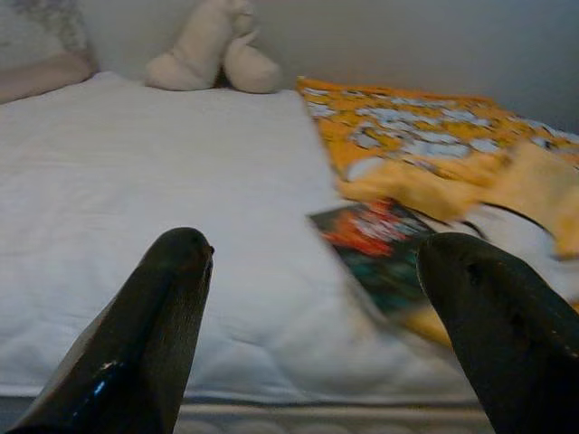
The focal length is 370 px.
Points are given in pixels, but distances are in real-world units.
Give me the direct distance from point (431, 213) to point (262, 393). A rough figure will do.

33cm

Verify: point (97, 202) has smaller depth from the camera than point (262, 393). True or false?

false

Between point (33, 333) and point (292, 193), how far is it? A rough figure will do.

37cm

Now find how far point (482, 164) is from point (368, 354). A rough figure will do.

38cm

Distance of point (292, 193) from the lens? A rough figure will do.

58cm

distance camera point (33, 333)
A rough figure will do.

35cm

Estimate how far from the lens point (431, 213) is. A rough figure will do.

51cm

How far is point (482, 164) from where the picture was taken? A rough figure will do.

57cm

